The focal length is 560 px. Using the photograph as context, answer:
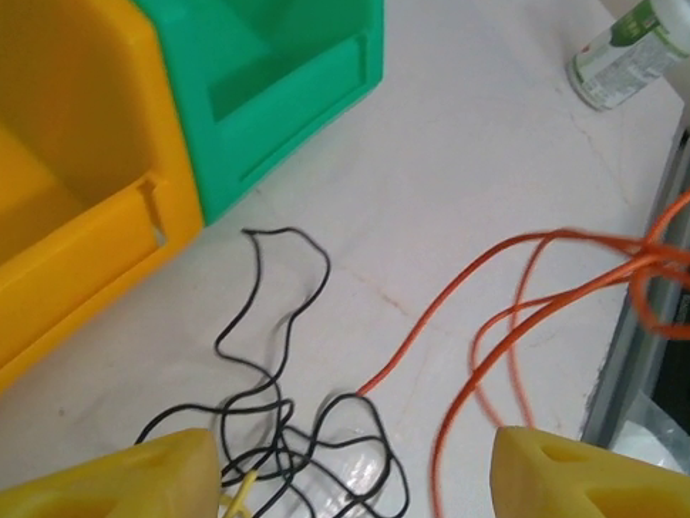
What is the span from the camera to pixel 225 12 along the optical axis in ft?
0.83

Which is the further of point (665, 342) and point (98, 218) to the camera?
point (665, 342)

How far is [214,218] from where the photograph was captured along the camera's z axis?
0.576ft

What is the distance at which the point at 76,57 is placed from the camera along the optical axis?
0.469 ft

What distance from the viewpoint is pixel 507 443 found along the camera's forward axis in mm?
85

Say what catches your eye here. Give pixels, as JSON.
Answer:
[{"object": "snarled black cable", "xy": [273, 335]}]

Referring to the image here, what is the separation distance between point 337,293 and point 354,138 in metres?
0.08

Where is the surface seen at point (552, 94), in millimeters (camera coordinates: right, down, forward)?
(147, -116, 393)

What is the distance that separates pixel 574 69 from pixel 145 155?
36.3 cm

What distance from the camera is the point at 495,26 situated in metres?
0.39

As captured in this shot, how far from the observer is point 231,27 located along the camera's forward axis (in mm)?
252

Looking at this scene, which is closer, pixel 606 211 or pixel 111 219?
pixel 111 219

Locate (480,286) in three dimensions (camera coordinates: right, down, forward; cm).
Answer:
(6.7, 1.4, 28.0)

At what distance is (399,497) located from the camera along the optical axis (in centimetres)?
21.2

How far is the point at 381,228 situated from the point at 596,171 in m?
0.20

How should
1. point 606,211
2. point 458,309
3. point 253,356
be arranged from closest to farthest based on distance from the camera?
point 253,356
point 458,309
point 606,211

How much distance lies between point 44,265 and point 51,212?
0.05 meters

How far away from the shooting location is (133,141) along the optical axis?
151mm
